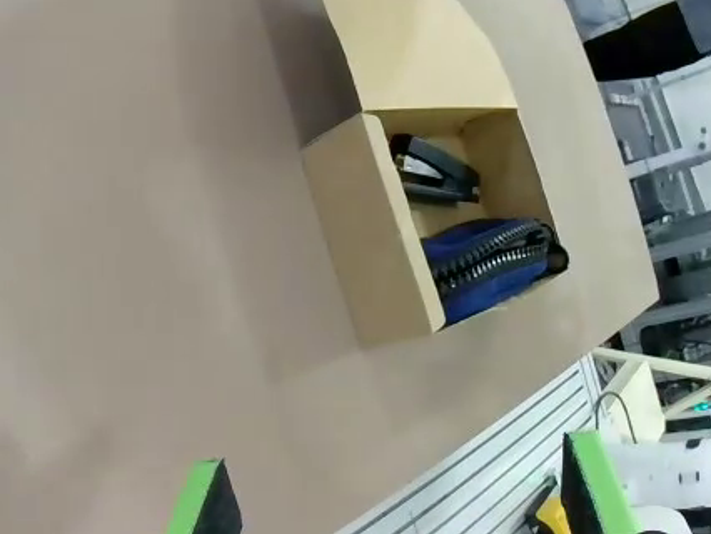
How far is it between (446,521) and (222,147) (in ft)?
1.759

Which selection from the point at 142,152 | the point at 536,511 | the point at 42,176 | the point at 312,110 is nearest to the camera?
the point at 42,176

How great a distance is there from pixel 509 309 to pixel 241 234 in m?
0.339

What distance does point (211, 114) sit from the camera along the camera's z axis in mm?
461

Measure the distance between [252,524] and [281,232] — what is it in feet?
0.747

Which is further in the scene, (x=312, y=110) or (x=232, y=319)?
(x=312, y=110)

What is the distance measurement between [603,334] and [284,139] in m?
0.543

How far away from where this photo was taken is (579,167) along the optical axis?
85.4cm

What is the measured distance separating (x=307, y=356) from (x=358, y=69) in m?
0.231

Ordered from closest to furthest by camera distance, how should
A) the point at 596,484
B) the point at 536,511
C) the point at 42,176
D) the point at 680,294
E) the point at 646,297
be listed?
the point at 596,484 < the point at 42,176 < the point at 536,511 < the point at 646,297 < the point at 680,294

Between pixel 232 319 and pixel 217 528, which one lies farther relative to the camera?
pixel 232 319

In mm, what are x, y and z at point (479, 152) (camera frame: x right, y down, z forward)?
(135, -126, 644)

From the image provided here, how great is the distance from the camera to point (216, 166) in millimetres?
455

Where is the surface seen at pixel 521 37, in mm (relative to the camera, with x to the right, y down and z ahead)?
(241, -340, 826)

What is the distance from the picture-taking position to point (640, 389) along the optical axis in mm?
1301

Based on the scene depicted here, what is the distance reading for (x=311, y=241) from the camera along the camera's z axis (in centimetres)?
50.3

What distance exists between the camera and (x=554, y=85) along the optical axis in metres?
0.861

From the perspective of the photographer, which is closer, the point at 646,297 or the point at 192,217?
the point at 192,217

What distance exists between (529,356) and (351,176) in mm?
330

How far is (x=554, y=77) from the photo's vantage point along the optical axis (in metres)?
0.866

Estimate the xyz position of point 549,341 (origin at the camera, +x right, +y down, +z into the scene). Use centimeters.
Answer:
(23.7, 9.0, 70.7)

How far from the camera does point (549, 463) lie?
2.872ft

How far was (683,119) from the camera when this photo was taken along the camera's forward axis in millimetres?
3482
